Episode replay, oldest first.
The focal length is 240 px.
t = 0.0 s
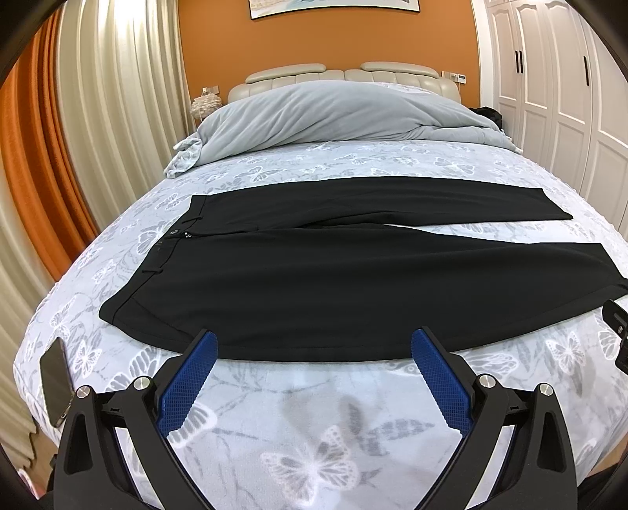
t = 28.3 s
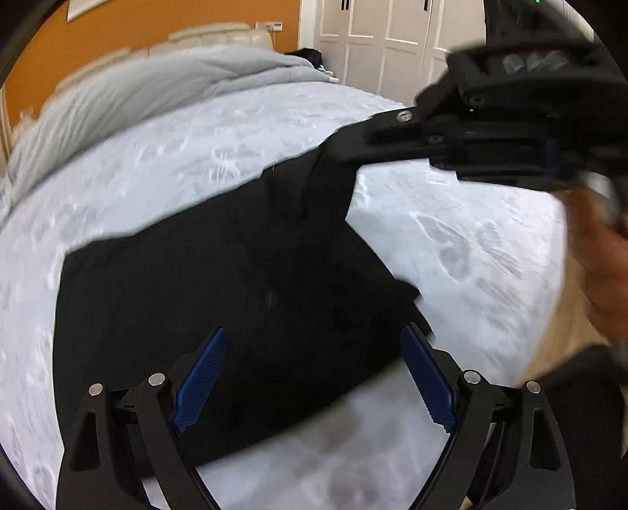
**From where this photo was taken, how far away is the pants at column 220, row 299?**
0.179 metres.

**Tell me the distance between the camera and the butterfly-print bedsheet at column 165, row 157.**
0.371 metres.

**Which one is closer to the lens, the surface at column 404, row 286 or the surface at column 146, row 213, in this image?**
The surface at column 404, row 286.

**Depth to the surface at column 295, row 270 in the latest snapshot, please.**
0.198 metres.

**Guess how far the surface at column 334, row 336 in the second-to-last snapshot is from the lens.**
0.224 metres.

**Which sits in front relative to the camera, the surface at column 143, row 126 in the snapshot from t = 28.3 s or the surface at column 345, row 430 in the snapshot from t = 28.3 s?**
The surface at column 345, row 430 in the snapshot from t = 28.3 s.

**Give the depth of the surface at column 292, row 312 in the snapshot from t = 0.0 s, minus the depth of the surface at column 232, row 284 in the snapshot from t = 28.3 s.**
0.061 metres.

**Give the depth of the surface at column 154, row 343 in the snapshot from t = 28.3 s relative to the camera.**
0.148 metres.

